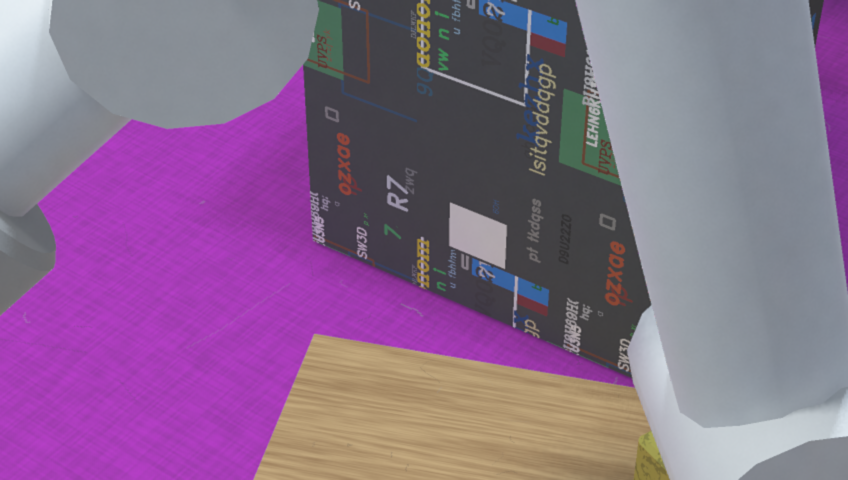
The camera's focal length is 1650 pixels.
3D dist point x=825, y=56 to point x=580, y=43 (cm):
30
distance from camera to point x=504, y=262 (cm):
66
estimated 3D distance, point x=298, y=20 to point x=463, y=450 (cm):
30
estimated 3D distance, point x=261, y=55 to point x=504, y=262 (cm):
31
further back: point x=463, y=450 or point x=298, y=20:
point x=463, y=450
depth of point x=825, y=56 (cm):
84
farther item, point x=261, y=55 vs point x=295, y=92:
point x=295, y=92
